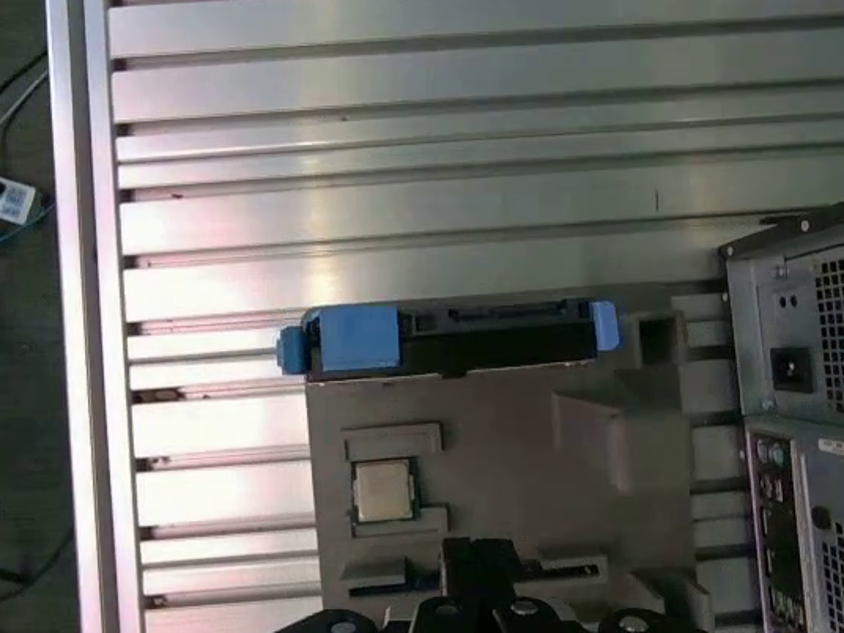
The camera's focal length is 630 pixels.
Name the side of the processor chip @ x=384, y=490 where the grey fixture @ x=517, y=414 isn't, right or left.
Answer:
left
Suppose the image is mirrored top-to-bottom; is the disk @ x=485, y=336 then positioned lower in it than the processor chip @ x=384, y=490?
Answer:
yes
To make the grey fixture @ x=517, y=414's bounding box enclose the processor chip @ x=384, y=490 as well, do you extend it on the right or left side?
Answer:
left
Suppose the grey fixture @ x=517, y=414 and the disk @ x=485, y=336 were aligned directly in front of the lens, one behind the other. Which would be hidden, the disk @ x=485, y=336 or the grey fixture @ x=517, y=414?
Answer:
the grey fixture
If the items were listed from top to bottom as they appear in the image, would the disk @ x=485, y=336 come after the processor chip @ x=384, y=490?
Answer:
no
